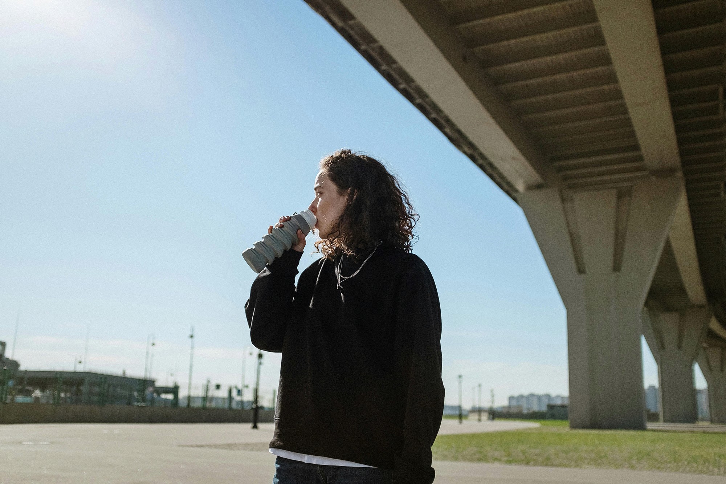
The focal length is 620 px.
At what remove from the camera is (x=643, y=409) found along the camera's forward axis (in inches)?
959

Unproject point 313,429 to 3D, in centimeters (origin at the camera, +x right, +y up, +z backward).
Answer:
(-15, -56, -183)

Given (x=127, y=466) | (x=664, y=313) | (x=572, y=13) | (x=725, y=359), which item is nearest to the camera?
(x=127, y=466)

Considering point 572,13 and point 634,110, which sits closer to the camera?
point 572,13

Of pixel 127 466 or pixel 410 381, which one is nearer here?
pixel 410 381

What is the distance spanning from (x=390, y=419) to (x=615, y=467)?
8.86 meters

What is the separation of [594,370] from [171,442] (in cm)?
1892

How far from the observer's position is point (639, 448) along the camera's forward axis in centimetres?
1323

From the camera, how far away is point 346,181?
2250 millimetres

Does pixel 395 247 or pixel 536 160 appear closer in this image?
pixel 395 247

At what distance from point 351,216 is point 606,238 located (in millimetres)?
25665

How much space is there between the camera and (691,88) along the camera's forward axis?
18.5 meters

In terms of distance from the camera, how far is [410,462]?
1703mm

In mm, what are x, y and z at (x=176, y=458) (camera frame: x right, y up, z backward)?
(-2662, -3101, -8844)

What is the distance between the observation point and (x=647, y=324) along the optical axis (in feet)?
190

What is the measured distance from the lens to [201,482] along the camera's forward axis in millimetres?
6203

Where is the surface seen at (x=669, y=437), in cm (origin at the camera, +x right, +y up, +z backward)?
(909, -581, -1836)

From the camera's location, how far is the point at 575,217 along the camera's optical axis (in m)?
26.5

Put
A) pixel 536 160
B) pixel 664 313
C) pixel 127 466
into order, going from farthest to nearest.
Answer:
1. pixel 664 313
2. pixel 536 160
3. pixel 127 466

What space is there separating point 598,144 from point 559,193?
3427 mm

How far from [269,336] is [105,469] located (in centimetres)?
600

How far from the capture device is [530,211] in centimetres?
2614

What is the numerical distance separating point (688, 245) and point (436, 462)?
29754 millimetres
